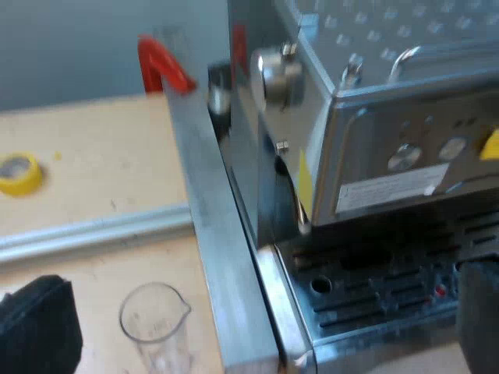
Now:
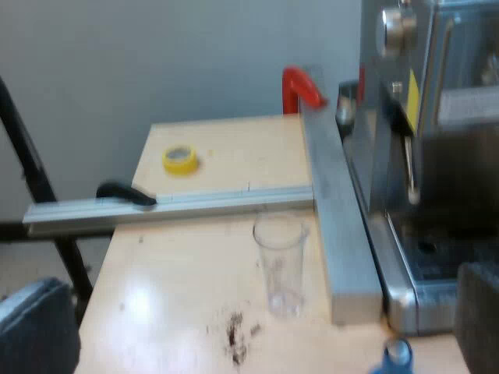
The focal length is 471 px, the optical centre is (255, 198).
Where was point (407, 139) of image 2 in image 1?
hidden
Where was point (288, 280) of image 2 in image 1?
[171, 359]
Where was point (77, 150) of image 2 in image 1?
out of view
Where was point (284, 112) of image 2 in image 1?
[147, 90]
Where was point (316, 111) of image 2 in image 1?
[184, 96]
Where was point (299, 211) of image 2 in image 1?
[176, 233]
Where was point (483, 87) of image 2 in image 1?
[391, 175]
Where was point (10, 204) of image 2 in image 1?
out of view
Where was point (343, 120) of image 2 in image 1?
[216, 111]
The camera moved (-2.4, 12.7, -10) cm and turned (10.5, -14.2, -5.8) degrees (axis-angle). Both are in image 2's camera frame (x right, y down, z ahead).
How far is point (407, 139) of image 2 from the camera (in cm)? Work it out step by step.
Match in image 1: hidden, so can't triangulate
Depth by eye ≈ 50.3 cm
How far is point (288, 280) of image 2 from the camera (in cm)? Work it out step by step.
Match in image 1: (171, 359)
Lens distortion: small
Without the rotation = (171, 359) rotated by (-10.5, 14.2, 5.8) degrees = (265, 455)
Shift in y = 455 − 280 = 175 px
Pixels from centre = 455 − 198 = 257 px
Depth = (focal length × move down − pixels from centre × move ahead) ÷ shift = (471 × 12.7 − 257 × (-10)) ÷ 175 = (5981.7 − (-2570)) ÷ 175 = 8551.7 ÷ 175 = 48.9 cm
